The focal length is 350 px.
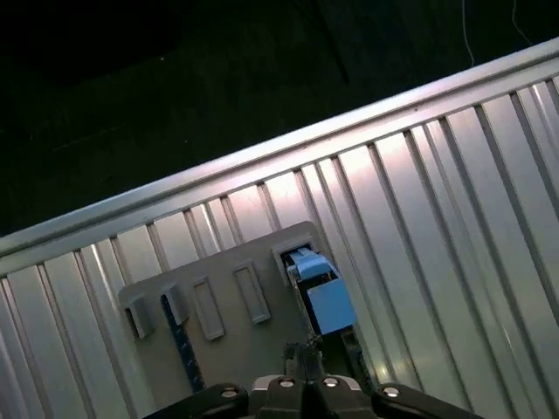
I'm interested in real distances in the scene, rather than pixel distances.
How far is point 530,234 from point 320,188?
0.724 feet

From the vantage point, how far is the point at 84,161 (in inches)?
45.68

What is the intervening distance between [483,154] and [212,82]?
1004 millimetres

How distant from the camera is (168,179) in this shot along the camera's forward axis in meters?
0.349

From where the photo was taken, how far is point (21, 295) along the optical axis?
34.4 cm

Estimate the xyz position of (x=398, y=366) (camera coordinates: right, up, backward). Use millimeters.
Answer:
(122, -153, -347)

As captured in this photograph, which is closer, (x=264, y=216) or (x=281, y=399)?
(x=281, y=399)

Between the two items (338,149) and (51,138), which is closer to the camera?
(338,149)

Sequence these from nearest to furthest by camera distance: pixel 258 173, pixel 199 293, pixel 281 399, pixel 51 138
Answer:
1. pixel 281 399
2. pixel 199 293
3. pixel 258 173
4. pixel 51 138

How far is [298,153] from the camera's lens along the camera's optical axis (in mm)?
353

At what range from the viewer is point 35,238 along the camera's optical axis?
0.345 meters

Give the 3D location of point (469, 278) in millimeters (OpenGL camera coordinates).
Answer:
(194, -65, -349)

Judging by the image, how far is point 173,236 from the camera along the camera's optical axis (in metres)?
0.347

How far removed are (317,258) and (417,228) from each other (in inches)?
7.77

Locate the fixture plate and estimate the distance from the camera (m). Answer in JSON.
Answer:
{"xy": [236, 350], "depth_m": 0.336}

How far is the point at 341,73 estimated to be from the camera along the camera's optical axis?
1179mm

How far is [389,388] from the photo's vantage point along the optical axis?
111mm

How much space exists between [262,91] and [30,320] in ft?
3.283
